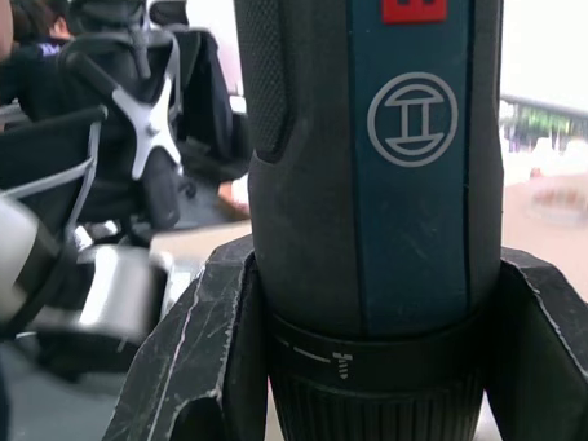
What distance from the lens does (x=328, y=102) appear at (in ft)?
0.195

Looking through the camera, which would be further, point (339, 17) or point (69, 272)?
point (69, 272)

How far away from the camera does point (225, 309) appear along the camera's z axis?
69mm

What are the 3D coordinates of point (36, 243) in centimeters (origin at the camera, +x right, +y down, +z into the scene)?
(-13.8, 1.2, 28.2)

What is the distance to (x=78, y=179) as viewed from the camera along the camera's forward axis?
1.162 meters

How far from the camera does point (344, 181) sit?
0.062m

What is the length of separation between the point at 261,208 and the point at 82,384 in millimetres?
289

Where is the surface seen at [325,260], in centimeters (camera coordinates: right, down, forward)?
(0.4, 0.5, 6.7)

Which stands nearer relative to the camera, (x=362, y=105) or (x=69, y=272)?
(x=362, y=105)

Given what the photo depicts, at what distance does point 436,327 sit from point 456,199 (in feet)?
0.064

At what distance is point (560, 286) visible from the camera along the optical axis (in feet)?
0.226

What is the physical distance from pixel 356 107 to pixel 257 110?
0.045 feet

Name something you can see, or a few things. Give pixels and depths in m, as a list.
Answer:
- screwdriver (374, 135): 0.060 m

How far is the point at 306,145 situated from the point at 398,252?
0.060 feet

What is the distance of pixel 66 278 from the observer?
0.294 m

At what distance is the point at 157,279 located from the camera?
1.038 ft

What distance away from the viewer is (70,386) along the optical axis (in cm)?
31.8

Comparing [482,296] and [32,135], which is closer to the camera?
[482,296]
